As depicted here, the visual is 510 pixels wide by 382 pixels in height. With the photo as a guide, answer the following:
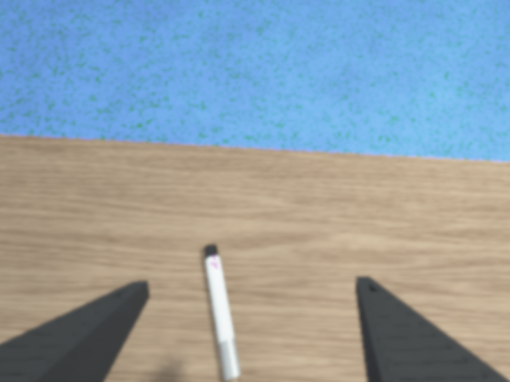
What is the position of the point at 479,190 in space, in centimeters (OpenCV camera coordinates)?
(17.4, 0.1, 24.3)

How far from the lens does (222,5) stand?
395 millimetres

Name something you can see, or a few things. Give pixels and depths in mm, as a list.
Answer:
- pen (223, 324): 216 mm

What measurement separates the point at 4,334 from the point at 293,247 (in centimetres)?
16.4

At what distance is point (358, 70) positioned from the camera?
0.32m

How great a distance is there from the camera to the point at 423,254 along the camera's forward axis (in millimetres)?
226

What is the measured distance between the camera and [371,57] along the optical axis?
0.33 m

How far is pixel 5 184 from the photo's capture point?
29.2cm

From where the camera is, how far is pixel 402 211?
0.24 metres

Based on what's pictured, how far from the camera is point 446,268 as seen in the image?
0.720 ft

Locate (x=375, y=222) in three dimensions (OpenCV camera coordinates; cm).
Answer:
(8.7, 2.3, 24.2)

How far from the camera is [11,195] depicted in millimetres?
287
